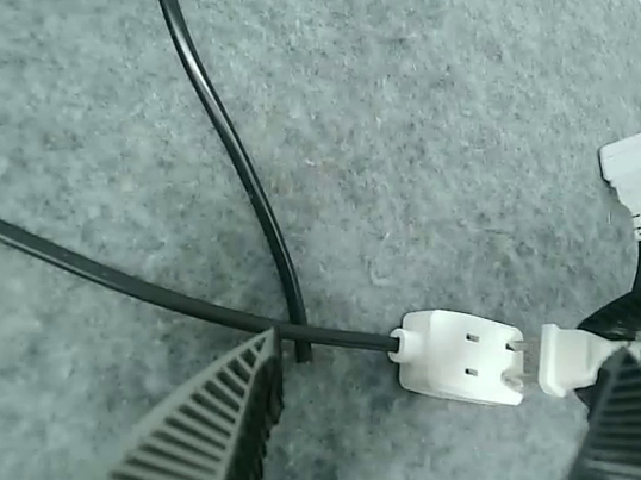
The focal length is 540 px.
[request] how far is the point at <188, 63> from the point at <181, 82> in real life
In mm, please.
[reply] approximately 7mm
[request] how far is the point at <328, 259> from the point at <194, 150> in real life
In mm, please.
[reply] approximately 56mm
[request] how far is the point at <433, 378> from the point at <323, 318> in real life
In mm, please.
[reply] approximately 42mm
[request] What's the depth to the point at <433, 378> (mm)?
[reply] approximately 179mm
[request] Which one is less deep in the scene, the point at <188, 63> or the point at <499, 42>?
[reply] the point at <188, 63>
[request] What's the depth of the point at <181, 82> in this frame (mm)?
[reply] approximately 167mm
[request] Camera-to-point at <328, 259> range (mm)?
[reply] approximately 185mm
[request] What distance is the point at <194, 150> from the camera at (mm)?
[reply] approximately 166mm
